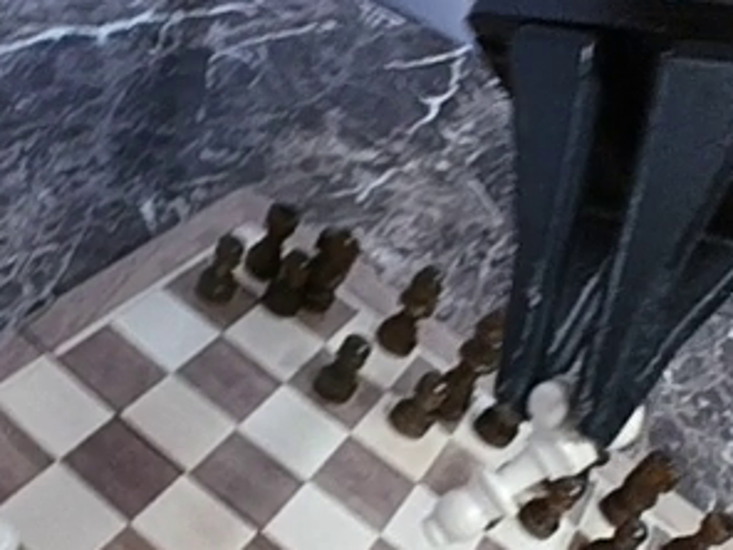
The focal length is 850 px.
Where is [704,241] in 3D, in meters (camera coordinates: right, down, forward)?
(0.077, -0.007, 0.184)

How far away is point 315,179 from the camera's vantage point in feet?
1.515

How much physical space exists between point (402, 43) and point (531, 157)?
1.634 ft

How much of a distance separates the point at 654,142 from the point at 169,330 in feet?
0.673

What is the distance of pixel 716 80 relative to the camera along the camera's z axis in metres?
0.149

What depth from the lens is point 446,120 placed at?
0.572 metres

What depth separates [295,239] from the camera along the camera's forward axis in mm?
388

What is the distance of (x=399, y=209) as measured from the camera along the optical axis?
470mm

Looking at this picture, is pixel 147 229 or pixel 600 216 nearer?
pixel 600 216

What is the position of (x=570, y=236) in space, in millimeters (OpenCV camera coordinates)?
(41, -7, 166)

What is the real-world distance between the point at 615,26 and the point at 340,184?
310mm

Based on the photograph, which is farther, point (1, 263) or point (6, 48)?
point (6, 48)

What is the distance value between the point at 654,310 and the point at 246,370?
0.184 metres

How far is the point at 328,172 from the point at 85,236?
0.156 metres

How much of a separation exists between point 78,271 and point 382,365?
0.439 feet

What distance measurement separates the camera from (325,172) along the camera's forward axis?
471mm

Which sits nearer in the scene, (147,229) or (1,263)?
(1,263)

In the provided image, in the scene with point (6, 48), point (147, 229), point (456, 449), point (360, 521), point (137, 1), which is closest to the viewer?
point (360, 521)

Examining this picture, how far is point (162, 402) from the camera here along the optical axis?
0.925 feet

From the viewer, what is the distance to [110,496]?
0.248 meters

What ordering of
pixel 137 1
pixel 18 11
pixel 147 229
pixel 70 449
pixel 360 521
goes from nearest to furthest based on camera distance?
pixel 70 449 → pixel 360 521 → pixel 147 229 → pixel 18 11 → pixel 137 1

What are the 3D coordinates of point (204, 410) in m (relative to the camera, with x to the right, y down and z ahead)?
(-0.056, 0.047, 0.288)

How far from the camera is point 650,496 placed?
307mm
